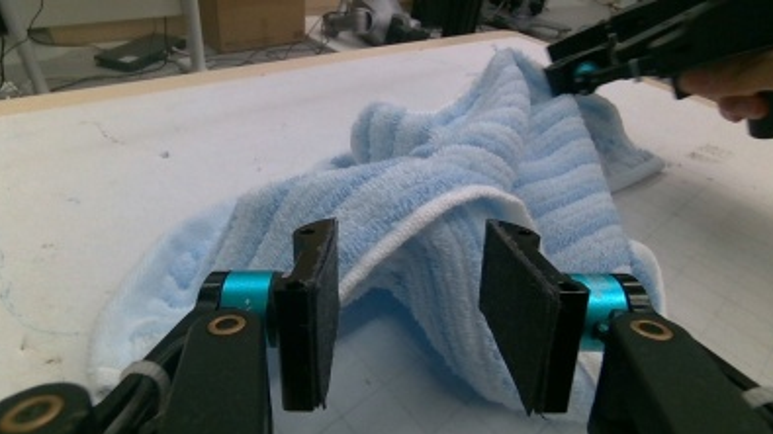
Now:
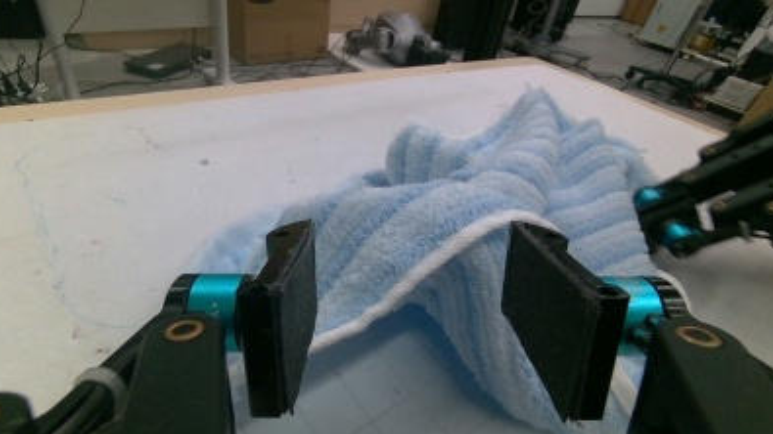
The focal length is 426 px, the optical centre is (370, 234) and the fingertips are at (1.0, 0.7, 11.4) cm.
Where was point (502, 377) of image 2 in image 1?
[472, 360]
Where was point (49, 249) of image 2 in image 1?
out of view
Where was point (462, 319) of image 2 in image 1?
[429, 303]
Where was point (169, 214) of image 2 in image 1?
[125, 211]
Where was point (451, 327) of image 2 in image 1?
[418, 311]
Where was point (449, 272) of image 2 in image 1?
[412, 255]
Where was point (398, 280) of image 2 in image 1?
[351, 267]
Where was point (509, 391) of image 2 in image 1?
[479, 374]
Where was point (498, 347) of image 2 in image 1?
[465, 330]
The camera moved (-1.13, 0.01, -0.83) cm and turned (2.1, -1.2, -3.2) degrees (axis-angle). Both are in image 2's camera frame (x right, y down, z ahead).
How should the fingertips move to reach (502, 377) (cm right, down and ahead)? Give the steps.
In image 1: (472, 360)
Lens distortion: small
Corrected for the turn = (472, 360) rotated by (-2.1, 1.2, 3.2) degrees = (475, 384)
Parallax in x = 475 − 502 = -27 px
Pixels from centre = 475 − 370 = 105 px
Depth = (focal length × move right − pixels from centre × move ahead) / parallax = (426 × (-1.13) − 105 × (-0.83)) / (-27) = (-481.38 − (-87.15)) / (-27) = -394.23 / (-27) = 14.6 cm
Right of the camera = (x − centre x) × depth / focal length = (502 − 370) × 14.6 / 426 = 4.5 cm
Down from the camera = (y − centre y) × depth / focal length = (377 − 234) × 14.6 / 426 = 4.9 cm
From the fingertips = (right, down, depth) − fingertips = (4.5, 4.9, 14.6) − (1.0, 0.7, 11.4) = (3.5, 4.2, 3.2) cm
If I closed now, would that point be between the fingertips? no
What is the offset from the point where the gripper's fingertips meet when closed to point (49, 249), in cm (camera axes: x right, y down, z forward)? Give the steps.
In image 1: out of view, so can't triangulate
Depth by eye ≈ 19.6 cm
Right of the camera = (x − centre x) × depth / focal length = (49 − 370) × 19.6 / 426 = -14.8 cm
Down from the camera = (y − centre y) × depth / focal length = (249 − 234) × 19.6 / 426 = 0.7 cm
From the fingertips = (right, down, depth) − fingertips = (-14.8, 0.7, 19.6) − (1.0, 0.7, 11.4) = (-15.8, 0.0, 8.2) cm
If I closed now, would that point be between the fingertips? no
